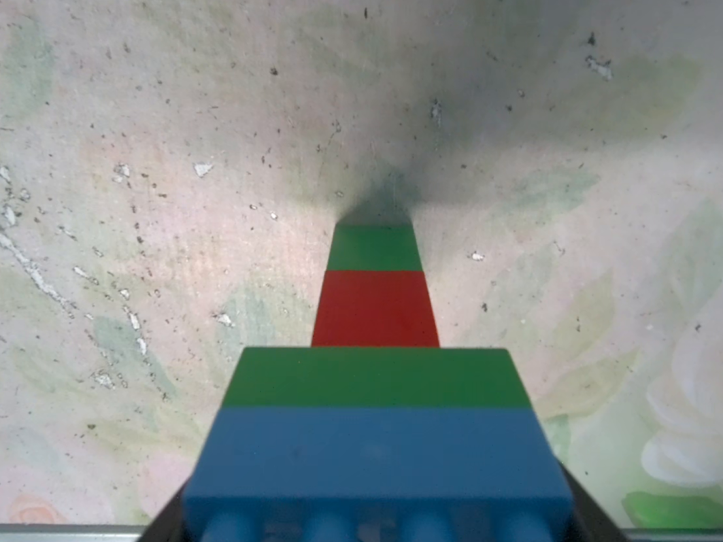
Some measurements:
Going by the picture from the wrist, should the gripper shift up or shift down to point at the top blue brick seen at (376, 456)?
In the picture, up.
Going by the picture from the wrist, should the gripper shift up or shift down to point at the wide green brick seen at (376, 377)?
In the picture, up.
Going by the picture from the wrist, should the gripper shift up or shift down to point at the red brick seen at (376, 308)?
In the picture, up.
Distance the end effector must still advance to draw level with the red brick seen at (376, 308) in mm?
That'd be 38 millimetres.
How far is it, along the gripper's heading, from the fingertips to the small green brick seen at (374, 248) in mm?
Still 75 millimetres.
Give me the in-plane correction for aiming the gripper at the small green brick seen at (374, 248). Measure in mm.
The move is 2 millimetres to the right and 9 millimetres up.
